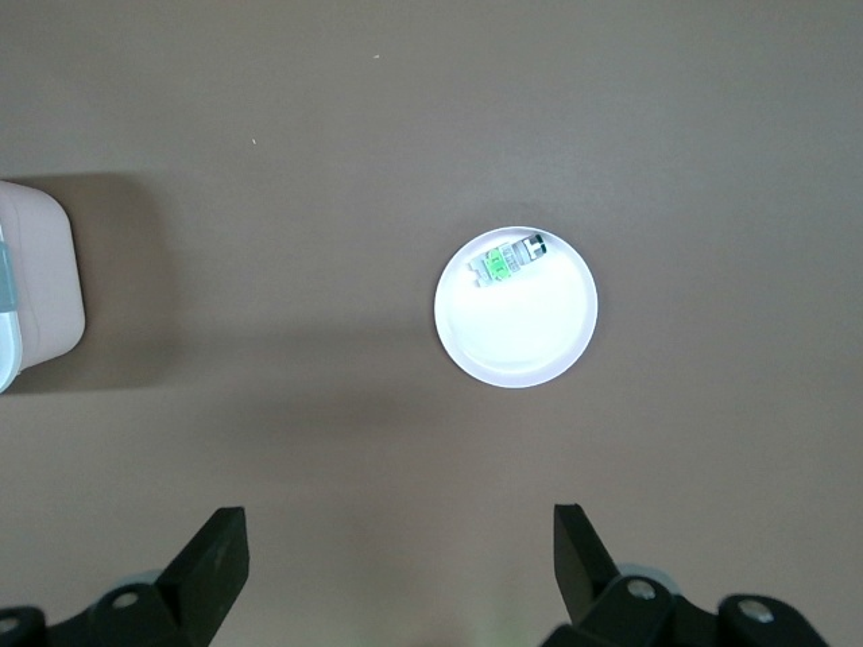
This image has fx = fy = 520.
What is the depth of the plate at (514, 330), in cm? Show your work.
Actual span ≈ 18.4 cm
Opposite edges: (458, 365), (573, 249)
Apparent span = √((573 - 458)² + (365 - 249)²) = 163 px
Distance = focal length · actual span / apparent span = 520 · 18.4 / 163 = 58.7 cm
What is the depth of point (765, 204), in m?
0.58
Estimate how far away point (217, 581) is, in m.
0.13
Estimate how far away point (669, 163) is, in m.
0.58
